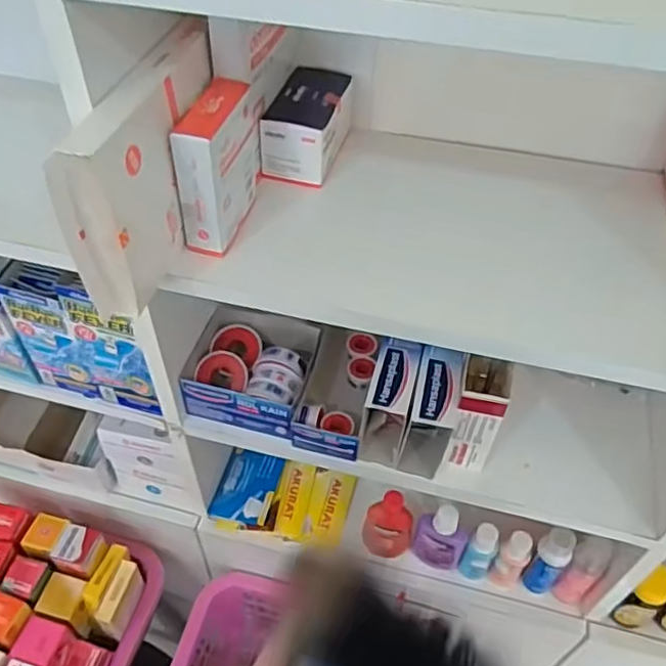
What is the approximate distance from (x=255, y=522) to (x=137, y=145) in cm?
52.9

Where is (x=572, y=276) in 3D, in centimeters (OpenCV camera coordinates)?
(22.1, -5.2, 58.8)

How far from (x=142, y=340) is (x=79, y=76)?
0.248m

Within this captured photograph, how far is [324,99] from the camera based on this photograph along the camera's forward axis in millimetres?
560

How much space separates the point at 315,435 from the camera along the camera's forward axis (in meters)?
0.615

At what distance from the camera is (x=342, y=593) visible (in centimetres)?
34.5

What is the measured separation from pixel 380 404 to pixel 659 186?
1.043 feet

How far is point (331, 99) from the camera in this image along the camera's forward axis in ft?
1.836

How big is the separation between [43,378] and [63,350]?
0.067 m

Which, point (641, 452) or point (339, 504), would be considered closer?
point (641, 452)

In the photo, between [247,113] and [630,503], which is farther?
[630,503]

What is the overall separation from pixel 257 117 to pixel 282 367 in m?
0.243

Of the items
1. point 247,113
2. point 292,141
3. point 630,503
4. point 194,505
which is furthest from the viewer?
point 194,505

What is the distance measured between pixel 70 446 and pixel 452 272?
1.919 feet

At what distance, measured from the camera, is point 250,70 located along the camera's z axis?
1.599 feet

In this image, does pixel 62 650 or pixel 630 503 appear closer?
pixel 630 503

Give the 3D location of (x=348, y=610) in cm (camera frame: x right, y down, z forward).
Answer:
(0.8, 15.3, 34.6)

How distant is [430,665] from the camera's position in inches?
13.83

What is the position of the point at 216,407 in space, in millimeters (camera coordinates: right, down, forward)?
(-119, 76, 640)

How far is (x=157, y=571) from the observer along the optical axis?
2.853 ft

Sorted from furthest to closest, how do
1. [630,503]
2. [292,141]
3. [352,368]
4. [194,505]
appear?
[194,505], [352,368], [630,503], [292,141]

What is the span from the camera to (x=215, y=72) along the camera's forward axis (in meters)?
0.483

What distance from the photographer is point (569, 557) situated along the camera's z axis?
68.4 cm
